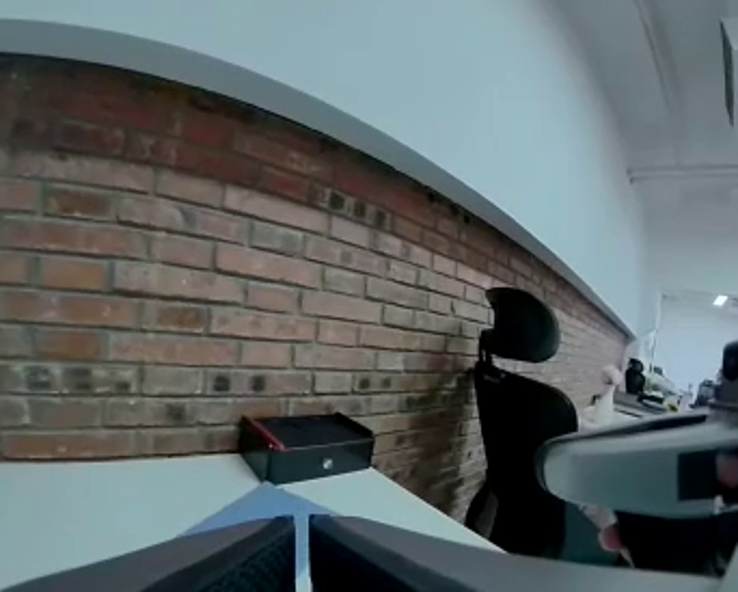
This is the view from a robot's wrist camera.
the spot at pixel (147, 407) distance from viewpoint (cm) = 45.9
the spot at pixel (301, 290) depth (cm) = 67.9
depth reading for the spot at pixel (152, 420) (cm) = 46.2
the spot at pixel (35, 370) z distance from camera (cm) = 33.6
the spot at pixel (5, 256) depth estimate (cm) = 31.4
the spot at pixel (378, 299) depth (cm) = 83.3
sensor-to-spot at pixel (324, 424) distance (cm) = 65.3
